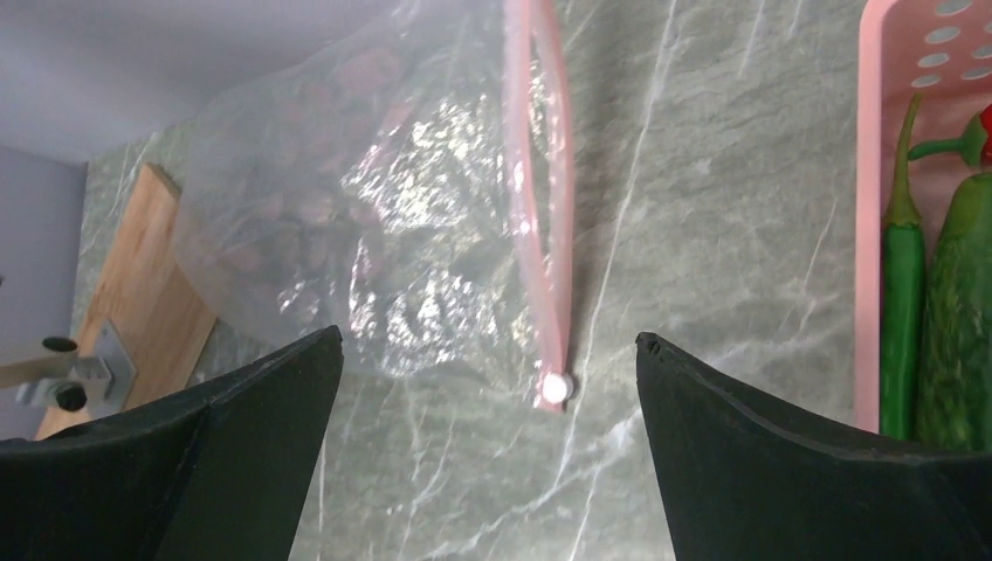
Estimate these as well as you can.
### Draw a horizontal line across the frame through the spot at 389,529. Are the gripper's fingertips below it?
No

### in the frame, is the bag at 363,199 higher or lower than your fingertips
Higher

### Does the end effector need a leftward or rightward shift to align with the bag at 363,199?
Left

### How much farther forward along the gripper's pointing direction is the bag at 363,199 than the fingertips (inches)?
8.3 in

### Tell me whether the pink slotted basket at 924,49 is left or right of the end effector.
Right

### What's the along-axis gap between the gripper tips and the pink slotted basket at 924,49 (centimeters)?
9.2 cm

